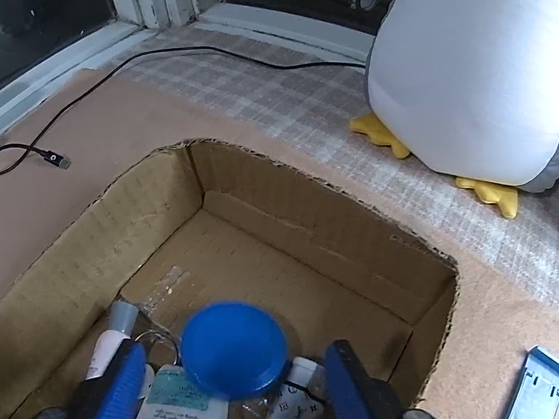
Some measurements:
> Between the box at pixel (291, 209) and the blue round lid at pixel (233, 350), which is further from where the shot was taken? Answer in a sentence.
That's the box.
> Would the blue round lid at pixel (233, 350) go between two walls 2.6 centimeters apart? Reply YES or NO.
NO
